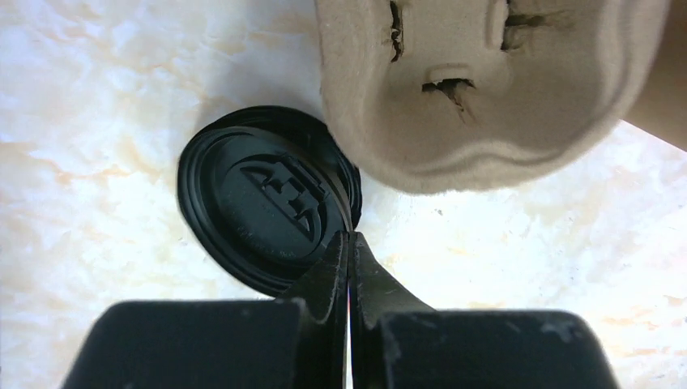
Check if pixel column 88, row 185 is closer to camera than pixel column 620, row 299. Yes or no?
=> yes
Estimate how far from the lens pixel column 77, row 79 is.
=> 17.3 cm
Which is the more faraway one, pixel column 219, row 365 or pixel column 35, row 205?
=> pixel column 35, row 205
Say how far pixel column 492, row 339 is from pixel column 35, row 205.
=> 25.9 cm
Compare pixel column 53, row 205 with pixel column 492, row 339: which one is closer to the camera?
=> pixel column 492, row 339
